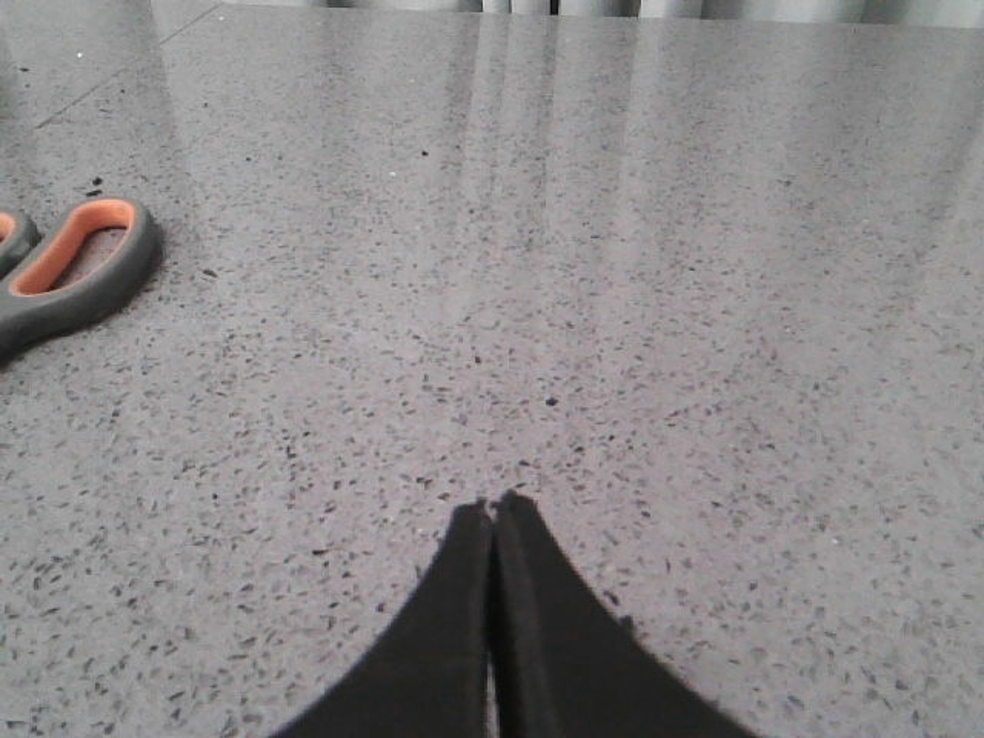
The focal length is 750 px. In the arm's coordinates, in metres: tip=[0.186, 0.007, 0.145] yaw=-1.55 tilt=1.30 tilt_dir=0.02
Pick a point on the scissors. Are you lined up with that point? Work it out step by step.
Scissors: pixel (39, 308)
Where the gripper would land if lowered vertically: (507, 694)
Gap right in the picture: about -0.132 m
Gap up in the picture: about 0.112 m
Picture right, in the arm's axes = (cos(yaw), sin(yaw)) = (cos(-1.55), sin(-1.55)) = (0.021, -1.000)
Picture up, in the arm's axes = (-sin(yaw), cos(yaw)) = (1.000, 0.021)
Move = gap right * picture right + gap up * picture up = -0.132 * (0.021, -1.000) + 0.112 * (1.000, 0.021) = (0.109, 0.134) m
Goal = tip + move = (0.186, 0.007) + (0.109, 0.134) = (0.295, 0.141) m
Distance to move = sqrt(0.109^2 + 0.134^2) = 0.173 m
Lined up (within 0.02 m)? 0.173 >= 0.02, so no
